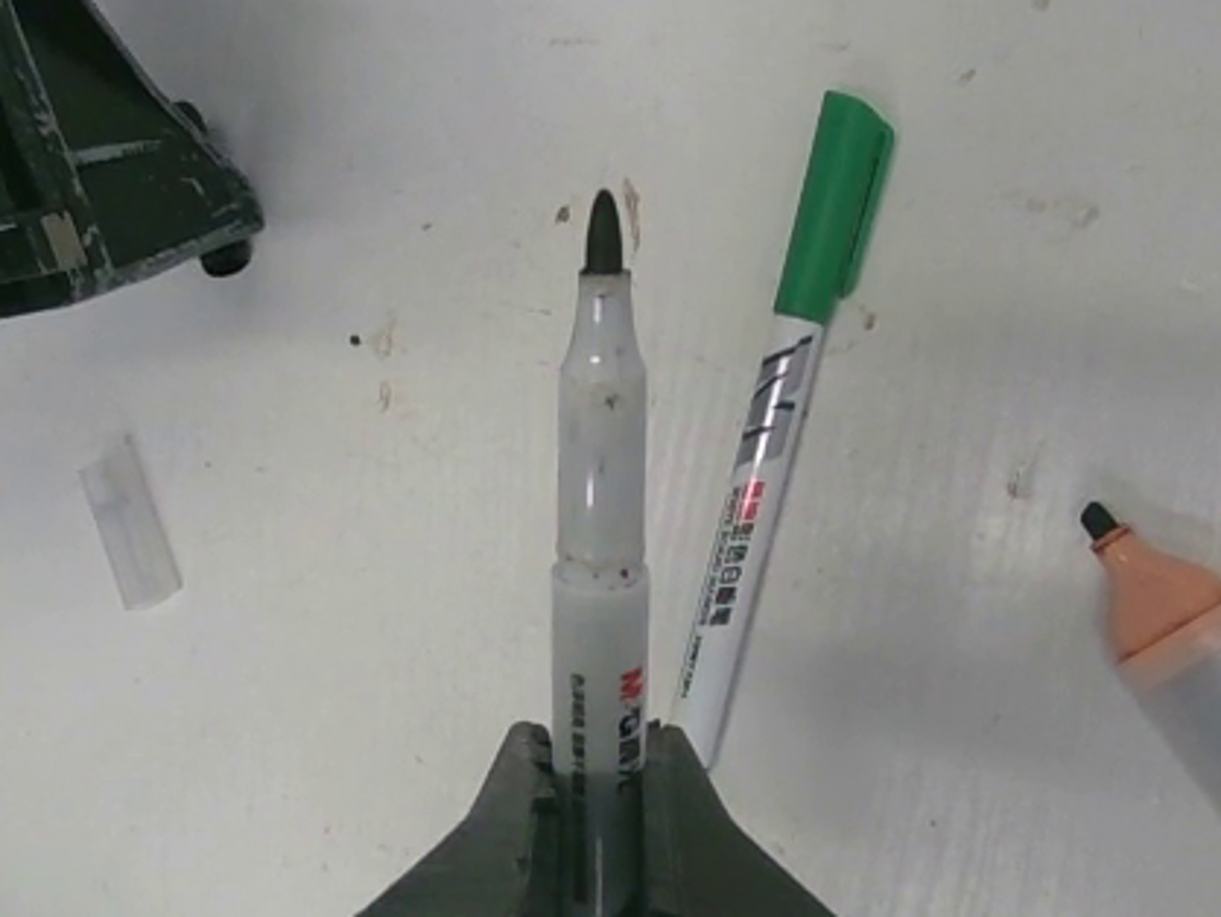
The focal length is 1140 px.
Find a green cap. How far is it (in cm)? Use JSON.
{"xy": [851, 156], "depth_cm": 21.1}
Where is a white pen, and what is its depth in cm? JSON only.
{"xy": [603, 594], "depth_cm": 11.6}
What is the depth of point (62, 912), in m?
0.33
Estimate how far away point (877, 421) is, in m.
0.22
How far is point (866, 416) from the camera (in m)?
0.22
